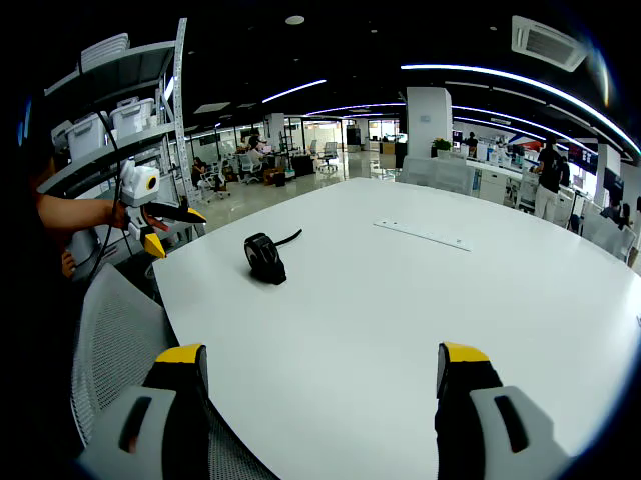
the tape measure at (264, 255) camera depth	0.39 m
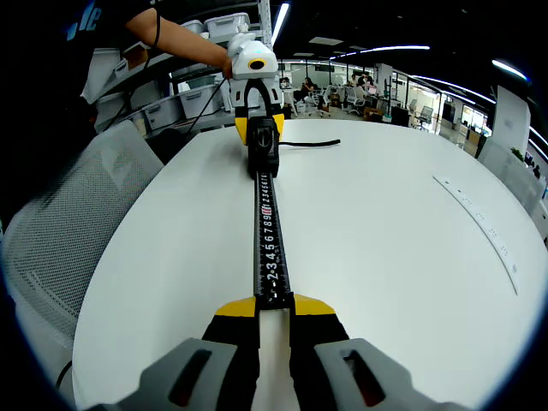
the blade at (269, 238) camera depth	0.16 m
